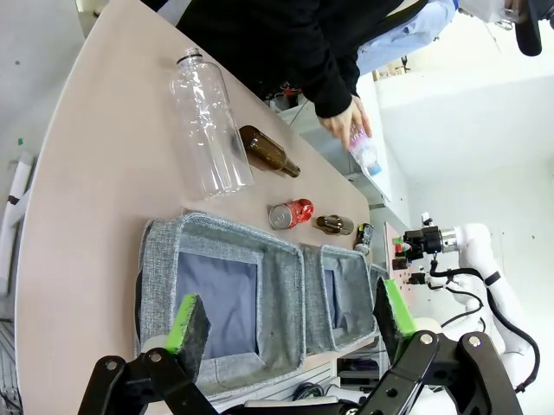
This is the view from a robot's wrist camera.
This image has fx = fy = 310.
(1) How far off is the spot at pixel <505, 129> from whoever took this picture, in cm? Round it.
Solution: 217 cm
(2) Estimate, in the real 3D scene, the distance from the spot at pixel <483, 71> to the spot at pixel <368, 301>. Report lengths in cm. Round it.
Solution: 197 cm
(3) ok so the spot at pixel <508, 71> and the spot at pixel <506, 303>, which one is further away from the camera in this shot
Solution: The spot at pixel <508, 71>
